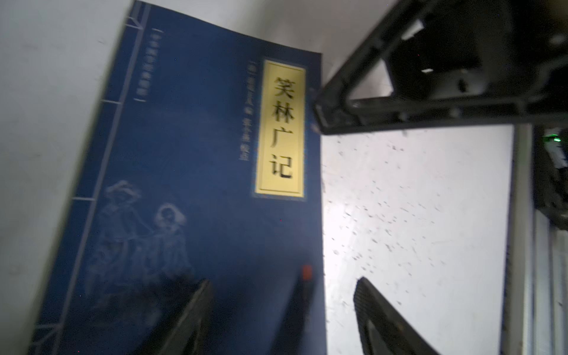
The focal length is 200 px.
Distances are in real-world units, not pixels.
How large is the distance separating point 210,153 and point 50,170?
2.95 inches

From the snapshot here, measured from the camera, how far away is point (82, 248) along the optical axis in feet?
0.312

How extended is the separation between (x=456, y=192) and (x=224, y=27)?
0.836 ft

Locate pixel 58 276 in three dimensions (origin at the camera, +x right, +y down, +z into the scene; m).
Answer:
(-0.102, 0.044, 0.091)

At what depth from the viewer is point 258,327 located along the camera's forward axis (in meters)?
0.110

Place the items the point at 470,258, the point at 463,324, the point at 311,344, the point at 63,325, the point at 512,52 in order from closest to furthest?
the point at 512,52, the point at 63,325, the point at 311,344, the point at 463,324, the point at 470,258

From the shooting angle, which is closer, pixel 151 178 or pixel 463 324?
pixel 151 178

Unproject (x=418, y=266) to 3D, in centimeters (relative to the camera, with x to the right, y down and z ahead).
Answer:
(11.1, 7.1, 16.4)

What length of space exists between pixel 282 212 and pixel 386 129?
0.073 m

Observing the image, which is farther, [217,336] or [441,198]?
[441,198]

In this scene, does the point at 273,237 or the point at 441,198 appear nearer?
the point at 273,237

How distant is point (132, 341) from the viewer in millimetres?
93

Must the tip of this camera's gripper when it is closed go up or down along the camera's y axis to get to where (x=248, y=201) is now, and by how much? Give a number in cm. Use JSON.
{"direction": "up", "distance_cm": 3.5}

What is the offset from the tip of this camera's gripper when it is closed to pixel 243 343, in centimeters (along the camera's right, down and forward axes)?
(-2.1, 3.4, 1.0)

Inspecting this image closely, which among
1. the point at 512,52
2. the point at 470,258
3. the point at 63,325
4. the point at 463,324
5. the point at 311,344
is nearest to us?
the point at 512,52

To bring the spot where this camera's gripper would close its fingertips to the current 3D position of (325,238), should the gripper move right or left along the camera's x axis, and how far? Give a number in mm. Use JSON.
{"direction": "right", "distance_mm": 30}

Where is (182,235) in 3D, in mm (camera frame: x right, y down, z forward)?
(-53, 31, 106)

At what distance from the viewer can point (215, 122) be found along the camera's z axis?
121 millimetres

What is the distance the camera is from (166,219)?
0.105 meters

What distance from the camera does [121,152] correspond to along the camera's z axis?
10.6 centimetres

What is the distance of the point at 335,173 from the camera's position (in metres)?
0.155

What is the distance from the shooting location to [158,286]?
0.100 m

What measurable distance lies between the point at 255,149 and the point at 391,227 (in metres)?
0.126

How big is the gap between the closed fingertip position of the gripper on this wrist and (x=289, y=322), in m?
0.038

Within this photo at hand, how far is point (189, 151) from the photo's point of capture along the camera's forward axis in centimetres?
11.4

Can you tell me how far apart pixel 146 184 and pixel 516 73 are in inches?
6.08

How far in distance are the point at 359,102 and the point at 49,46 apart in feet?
0.547
